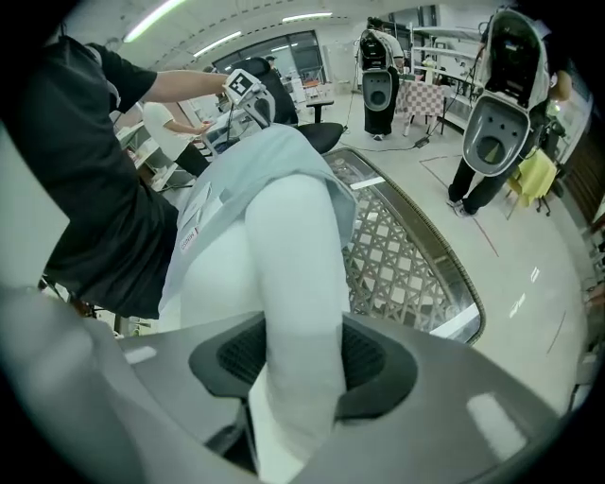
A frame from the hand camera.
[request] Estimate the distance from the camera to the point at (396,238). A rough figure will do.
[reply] 0.26 meters
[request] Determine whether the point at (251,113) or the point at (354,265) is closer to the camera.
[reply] the point at (354,265)
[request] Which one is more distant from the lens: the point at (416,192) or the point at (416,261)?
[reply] the point at (416,192)
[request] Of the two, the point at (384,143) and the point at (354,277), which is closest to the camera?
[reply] the point at (354,277)
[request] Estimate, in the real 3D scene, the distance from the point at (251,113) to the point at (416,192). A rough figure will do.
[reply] 1.37 meters
